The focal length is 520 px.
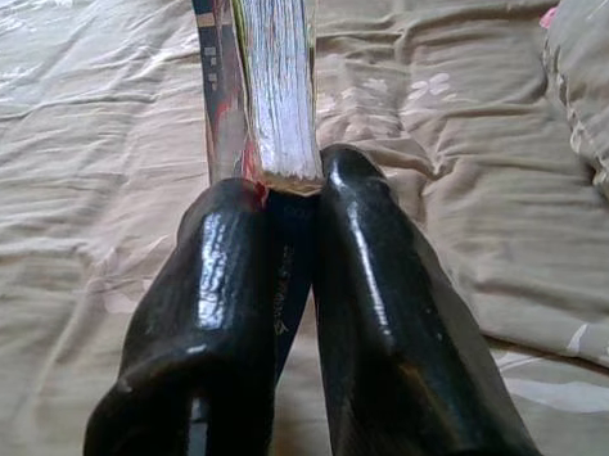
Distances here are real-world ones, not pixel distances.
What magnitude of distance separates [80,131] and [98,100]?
0.06 m

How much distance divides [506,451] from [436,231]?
340 millimetres

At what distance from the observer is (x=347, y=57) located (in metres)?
0.59

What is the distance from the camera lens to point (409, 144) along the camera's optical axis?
47.7cm

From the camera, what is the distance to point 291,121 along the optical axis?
94 millimetres

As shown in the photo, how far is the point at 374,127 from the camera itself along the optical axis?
49.6 cm

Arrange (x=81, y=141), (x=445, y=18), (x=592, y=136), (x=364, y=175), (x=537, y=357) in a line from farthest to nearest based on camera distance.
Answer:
1. (x=445, y=18)
2. (x=81, y=141)
3. (x=592, y=136)
4. (x=537, y=357)
5. (x=364, y=175)

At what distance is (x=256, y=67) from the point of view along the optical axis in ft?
0.33

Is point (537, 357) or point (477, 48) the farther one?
point (477, 48)

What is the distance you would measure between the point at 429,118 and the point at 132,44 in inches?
16.07

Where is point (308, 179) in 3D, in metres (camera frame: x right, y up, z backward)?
(0.001, 0.008, -0.085)

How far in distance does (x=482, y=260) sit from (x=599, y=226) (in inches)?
3.49

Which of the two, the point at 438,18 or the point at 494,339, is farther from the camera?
the point at 438,18

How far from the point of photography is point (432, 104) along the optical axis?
0.52 meters

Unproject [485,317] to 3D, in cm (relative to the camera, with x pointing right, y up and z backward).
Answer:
(11.3, -5.7, -33.3)

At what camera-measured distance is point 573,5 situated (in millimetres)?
482

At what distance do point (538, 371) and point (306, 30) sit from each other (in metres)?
0.27

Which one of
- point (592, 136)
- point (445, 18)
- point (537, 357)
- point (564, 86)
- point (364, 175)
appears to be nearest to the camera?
point (364, 175)

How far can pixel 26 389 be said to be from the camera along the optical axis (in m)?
0.33

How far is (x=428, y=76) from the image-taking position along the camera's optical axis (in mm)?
551

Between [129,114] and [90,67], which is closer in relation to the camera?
[129,114]

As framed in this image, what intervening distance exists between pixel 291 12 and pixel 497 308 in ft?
0.91

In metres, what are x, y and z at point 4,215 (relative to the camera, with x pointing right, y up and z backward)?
(-0.279, 0.012, -0.459)
